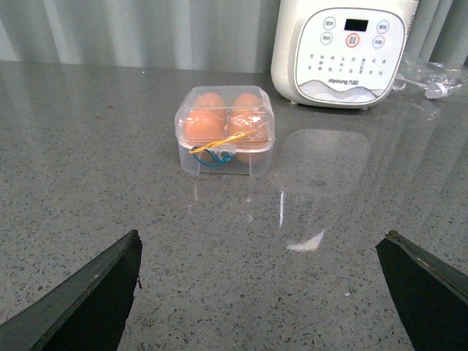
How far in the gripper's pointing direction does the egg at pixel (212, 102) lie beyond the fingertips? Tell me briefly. Around 23.6 cm to go.
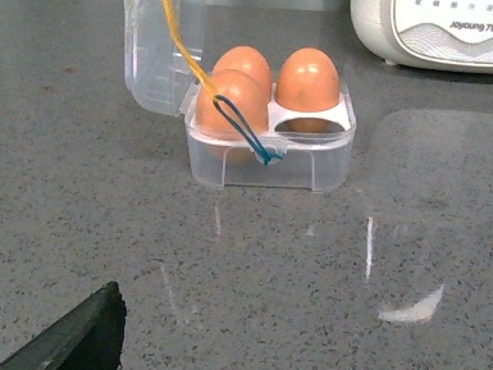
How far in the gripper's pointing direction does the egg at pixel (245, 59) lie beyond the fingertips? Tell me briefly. Around 24.1 cm to go.
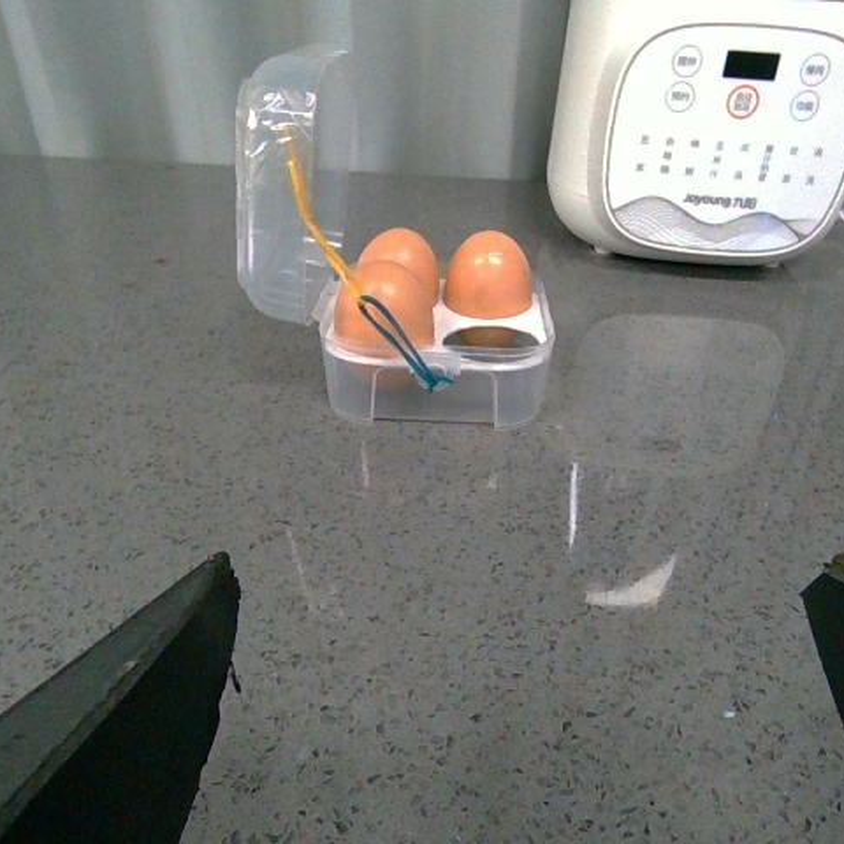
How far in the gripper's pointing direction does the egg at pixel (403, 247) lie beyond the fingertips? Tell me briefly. Around 24.2 cm to go.
